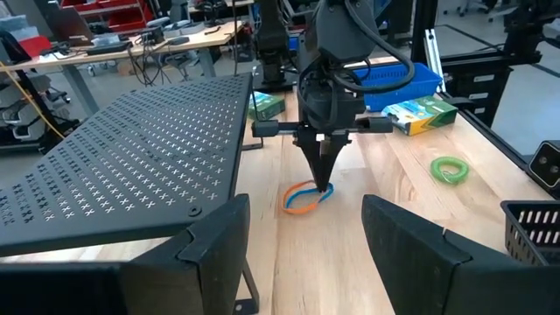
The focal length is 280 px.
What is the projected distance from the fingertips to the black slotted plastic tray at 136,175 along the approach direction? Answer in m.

0.130

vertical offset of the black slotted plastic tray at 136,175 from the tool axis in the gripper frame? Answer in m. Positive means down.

0.041

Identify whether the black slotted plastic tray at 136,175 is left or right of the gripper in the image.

left

